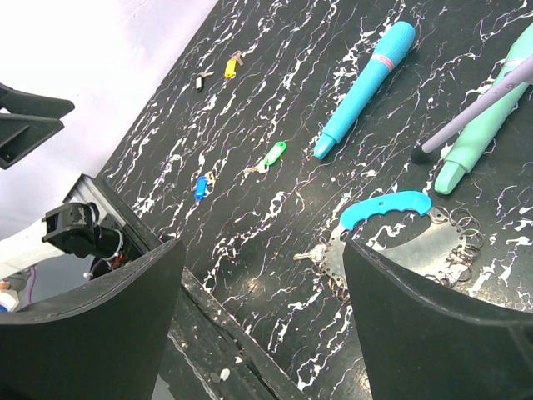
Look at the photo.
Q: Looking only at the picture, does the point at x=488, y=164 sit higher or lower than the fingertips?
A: Higher
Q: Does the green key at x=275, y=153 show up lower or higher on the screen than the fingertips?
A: Higher
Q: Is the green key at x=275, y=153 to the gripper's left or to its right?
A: Right
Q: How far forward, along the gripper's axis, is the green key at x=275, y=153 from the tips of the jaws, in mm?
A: 346 millimetres
